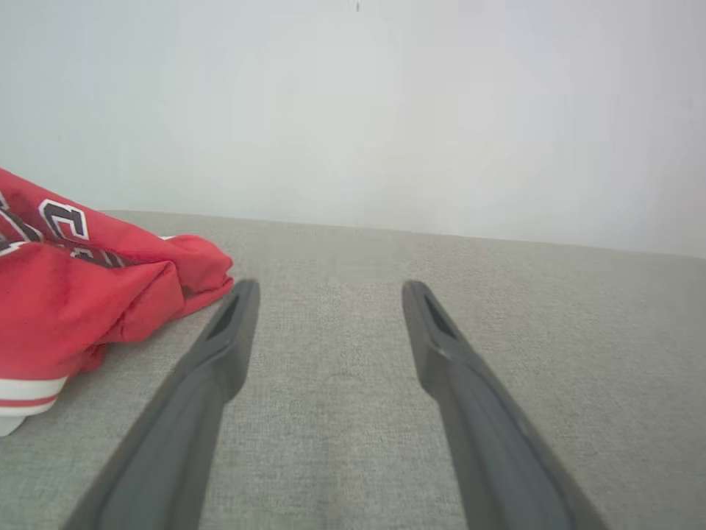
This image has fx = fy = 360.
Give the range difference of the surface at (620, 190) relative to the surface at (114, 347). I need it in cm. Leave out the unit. 45.5
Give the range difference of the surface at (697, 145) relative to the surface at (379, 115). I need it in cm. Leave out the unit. 9.6
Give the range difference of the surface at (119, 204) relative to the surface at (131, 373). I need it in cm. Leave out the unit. 35.1
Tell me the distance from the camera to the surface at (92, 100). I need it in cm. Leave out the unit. 47.6
